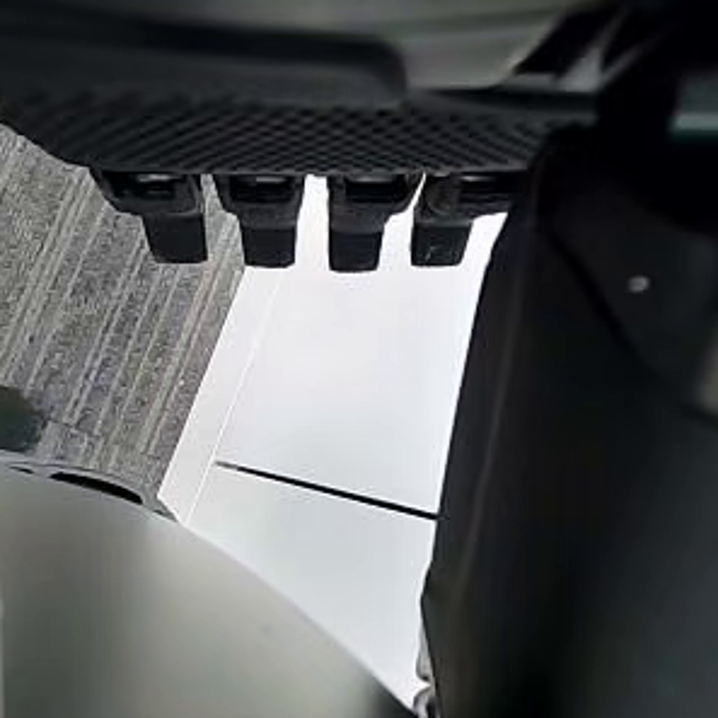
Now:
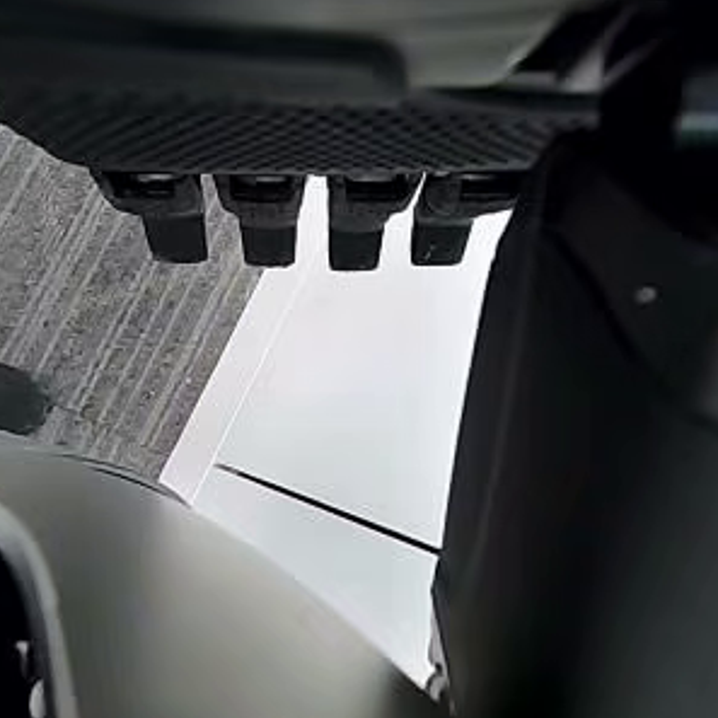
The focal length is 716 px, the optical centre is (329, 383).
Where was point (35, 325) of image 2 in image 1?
[20, 341]
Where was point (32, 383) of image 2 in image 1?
[24, 400]
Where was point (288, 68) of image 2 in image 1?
on the gripper
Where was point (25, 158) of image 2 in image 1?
out of view
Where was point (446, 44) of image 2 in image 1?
on the gripper
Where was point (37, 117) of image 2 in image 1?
on the gripper
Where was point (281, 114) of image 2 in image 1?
on the gripper
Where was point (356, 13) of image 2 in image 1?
on the gripper
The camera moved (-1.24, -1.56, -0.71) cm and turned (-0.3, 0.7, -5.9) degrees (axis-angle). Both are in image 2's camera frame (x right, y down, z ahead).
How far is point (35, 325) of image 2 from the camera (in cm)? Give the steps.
Same point in image 1: (20, 341)
Lens distortion: small
Corrected for the turn = (20, 341) rotated by (0.3, -0.7, 5.9) degrees = (16, 305)
Shift in y = 305 - 325 = -20 px
Pixels from centre = 305 - 383 = -78 px
Depth = (focal length * move down - pixels from centre * move ahead) / shift = (716 * (-1.56) - (-78) * (-0.71)) / (-20) = (-1116.96 - 55.38) / (-20) = -1172.34 / (-20) = 58.6 cm
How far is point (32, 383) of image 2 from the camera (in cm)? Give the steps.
Same point in image 1: (24, 400)
Lens distortion: small
Corrected for the turn = (24, 400) rotated by (0.3, -0.7, 5.9) degrees = (14, 364)
Shift in y = 364 - 383 = -19 px
Pixels from centre = 364 - 383 = -19 px
Depth = (focal length * move down - pixels from centre * move ahead) / shift = (716 * (-1.56) - (-19) * (-0.71)) / (-19) = (-1116.96 - 13.49) / (-19) = -1130.45 / (-19) = 59.5 cm
